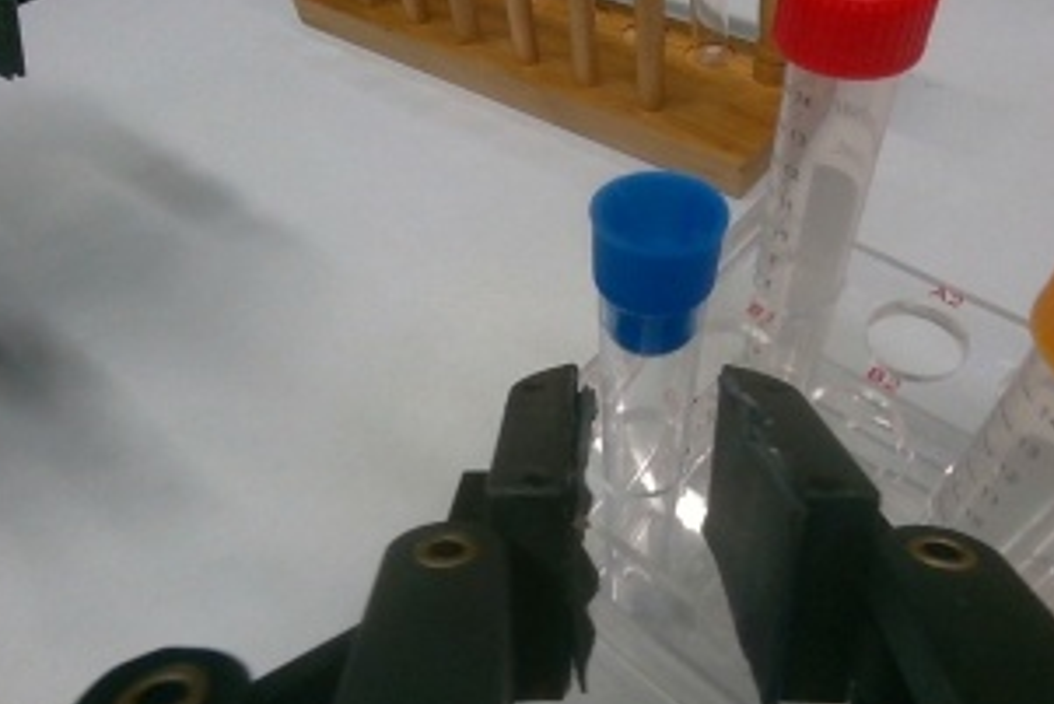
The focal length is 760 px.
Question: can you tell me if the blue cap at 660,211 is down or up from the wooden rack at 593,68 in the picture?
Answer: down

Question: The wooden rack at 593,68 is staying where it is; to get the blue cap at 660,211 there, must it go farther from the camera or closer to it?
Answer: farther

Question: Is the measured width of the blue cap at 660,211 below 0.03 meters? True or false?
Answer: True.

